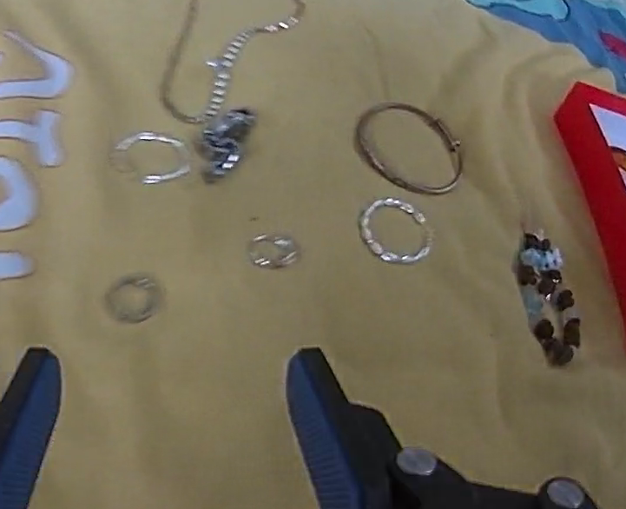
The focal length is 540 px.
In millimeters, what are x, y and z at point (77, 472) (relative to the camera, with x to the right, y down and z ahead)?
(-79, 79, 164)

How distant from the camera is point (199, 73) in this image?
30.0 centimetres

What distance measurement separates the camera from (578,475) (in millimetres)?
227

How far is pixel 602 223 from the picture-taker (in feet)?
1.05

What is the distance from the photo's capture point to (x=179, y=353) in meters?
0.20

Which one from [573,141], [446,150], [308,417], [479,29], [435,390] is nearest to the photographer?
[308,417]

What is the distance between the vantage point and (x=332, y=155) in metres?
0.29

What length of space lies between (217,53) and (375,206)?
0.454 ft

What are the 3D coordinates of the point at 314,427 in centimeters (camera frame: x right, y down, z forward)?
(0.1, 3.4, 10.2)

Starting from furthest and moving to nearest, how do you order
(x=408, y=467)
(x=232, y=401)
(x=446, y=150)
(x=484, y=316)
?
1. (x=446, y=150)
2. (x=484, y=316)
3. (x=232, y=401)
4. (x=408, y=467)

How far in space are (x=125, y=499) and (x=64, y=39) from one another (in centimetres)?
26.5

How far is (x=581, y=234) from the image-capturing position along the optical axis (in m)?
0.32

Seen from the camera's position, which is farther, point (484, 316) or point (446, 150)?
point (446, 150)

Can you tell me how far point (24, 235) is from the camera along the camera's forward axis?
207 millimetres

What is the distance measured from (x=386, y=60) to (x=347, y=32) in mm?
35

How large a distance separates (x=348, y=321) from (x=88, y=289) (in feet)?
0.37

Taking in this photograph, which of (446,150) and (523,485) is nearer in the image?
(523,485)

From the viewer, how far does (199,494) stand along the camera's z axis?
17.5 centimetres

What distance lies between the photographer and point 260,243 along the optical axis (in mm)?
248

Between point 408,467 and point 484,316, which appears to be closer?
point 408,467

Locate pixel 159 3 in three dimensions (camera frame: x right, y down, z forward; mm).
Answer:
(-99, -172, 325)

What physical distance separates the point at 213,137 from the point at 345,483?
0.739ft

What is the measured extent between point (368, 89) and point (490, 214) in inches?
4.34
